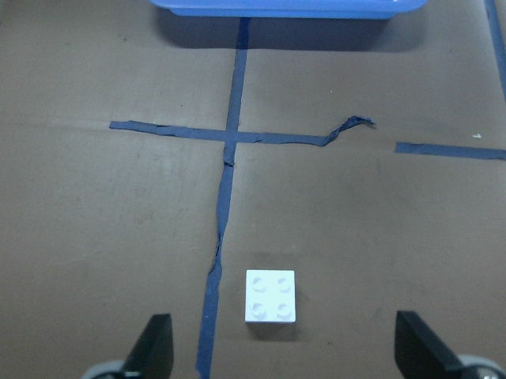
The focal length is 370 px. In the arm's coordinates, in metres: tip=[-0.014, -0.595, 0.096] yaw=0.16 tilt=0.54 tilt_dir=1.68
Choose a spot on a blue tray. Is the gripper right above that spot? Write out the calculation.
Blue tray: pixel (304, 12)
Where the gripper would land: (270, 333)
Error right in the picture ≈ 0.038 m
Error up in the picture ≈ 0.261 m
Picture right, in the arm's axes = (cos(yaw), sin(yaw)) = (cos(0.16), sin(0.16)) = (0.987, 0.159)
Picture up, in the arm's axes = (-sin(yaw), cos(yaw)) = (-0.159, 0.987)
Move = error right × picture right + error up × picture up = 0.038 × (0.987, 0.159) + 0.261 × (-0.159, 0.987) = (-0.004, 0.264) m
Goal = tip + move = (-0.014, -0.595) + (-0.004, 0.264) = (-0.018, -0.331) m
Distance to move = √((-0.004)² + 0.264²) = 0.264 m
Lined up (within 0.02 m)? 0.264 ≥ 0.02, so no
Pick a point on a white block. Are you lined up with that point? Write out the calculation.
White block: pixel (269, 287)
Where the gripper would land: (270, 333)
Error right in the picture ≈ -0.001 m
Error up in the picture ≈ 0.026 m
Picture right, in the arm's axes = (cos(yaw), sin(yaw)) = (cos(0.16), sin(0.16)) = (0.987, 0.159)
Picture up, in the arm's axes = (-sin(yaw), cos(yaw)) = (-0.159, 0.987)
Move = error right × picture right + error up × picture up = -0.001 × (0.987, 0.159) + 0.026 × (-0.159, 0.987) = (-0.005, 0.026) m
Goal = tip + move = (-0.014, -0.595) + (-0.005, 0.026) = (-0.019, -0.569) m
Distance to move = √((-0.005)² + 0.026²) = 0.026 m
Lined up (within 0.02 m)? 0.026 ≥ 0.02, so no
